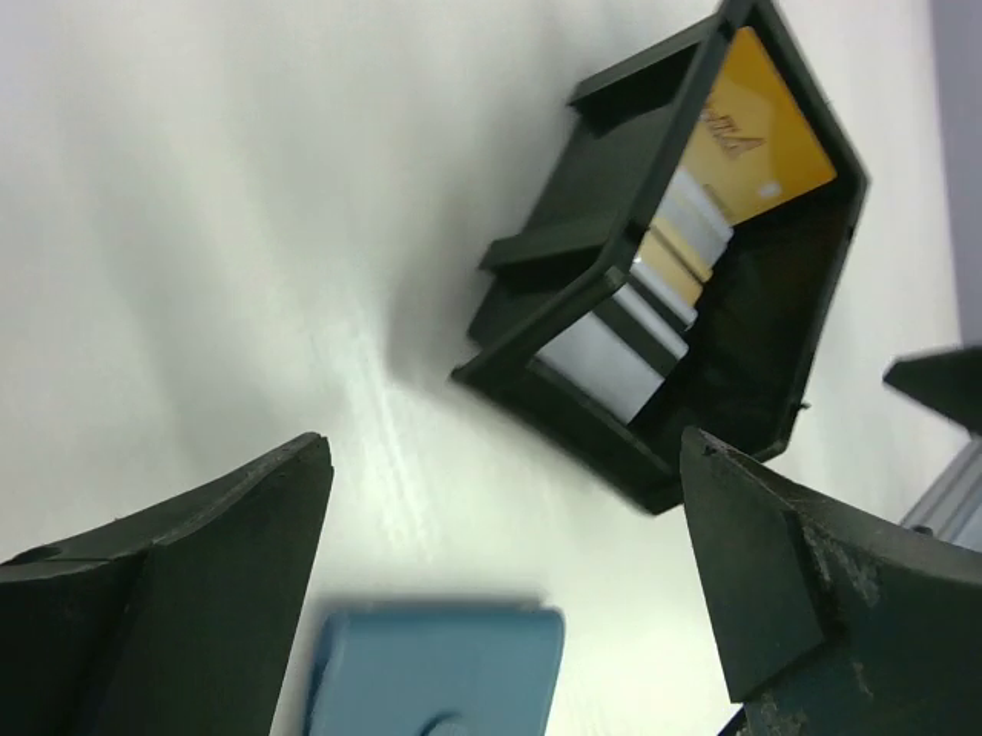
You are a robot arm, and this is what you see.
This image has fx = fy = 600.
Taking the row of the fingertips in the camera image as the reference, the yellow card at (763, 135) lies above it.
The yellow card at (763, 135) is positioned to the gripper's right.
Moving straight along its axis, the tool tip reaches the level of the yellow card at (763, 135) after 6.5 inches.
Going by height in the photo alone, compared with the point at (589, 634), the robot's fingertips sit higher.
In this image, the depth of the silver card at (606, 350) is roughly 10.0 inches.
